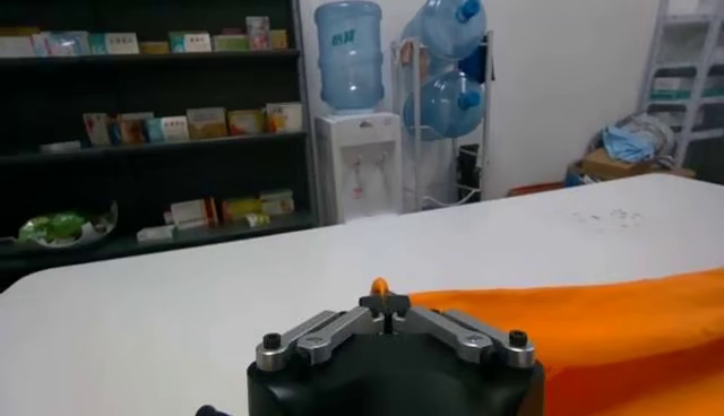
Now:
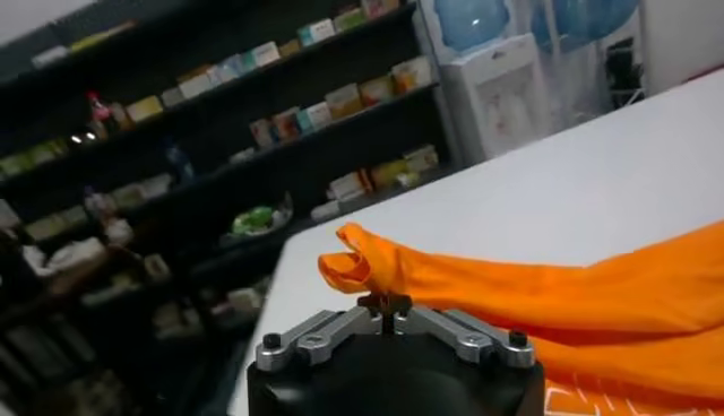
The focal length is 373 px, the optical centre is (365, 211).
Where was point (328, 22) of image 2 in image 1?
[206, 37]
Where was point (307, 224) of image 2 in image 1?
[130, 246]
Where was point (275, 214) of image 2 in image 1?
[86, 226]
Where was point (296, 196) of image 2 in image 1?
[124, 210]
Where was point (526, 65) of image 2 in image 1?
[389, 141]
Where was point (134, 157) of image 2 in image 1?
out of view
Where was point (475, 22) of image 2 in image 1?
[353, 88]
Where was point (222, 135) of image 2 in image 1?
[40, 116]
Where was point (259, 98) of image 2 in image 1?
[104, 90]
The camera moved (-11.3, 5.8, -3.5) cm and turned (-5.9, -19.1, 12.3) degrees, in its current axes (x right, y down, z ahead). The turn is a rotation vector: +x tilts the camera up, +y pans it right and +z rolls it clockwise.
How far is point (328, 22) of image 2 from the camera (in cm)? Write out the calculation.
Match in image 1: (206, 37)
Lens distortion: small
Without the rotation = (206, 37) rotated by (5.9, 19.1, -12.3) degrees = (299, 31)
Disparity in x = 299 - 328 = -29 px
Pixels from centre = 299 - 365 = -66 px
Depth = (focal length * move right - pixels from centre * move ahead) / disparity = (373 * (-11.3) - (-66) * (-3.5)) / (-29) = (-4214.9 - 231) / (-29) = -4445.9 / (-29) = 153.3 cm
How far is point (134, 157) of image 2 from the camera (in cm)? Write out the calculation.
Match in image 1: out of view, so can't triangulate
Depth by eye ≈ 179.0 cm
